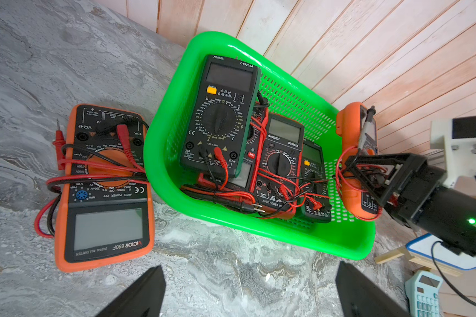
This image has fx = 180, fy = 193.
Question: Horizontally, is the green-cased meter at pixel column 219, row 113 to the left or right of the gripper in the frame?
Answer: left

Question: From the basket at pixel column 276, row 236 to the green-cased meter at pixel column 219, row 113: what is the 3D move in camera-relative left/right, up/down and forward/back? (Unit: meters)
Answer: 0.071 to the left / 0.142 up / 0.023 forward

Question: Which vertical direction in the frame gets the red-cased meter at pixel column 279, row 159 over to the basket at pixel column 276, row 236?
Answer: down

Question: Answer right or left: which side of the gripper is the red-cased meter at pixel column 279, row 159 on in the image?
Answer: right

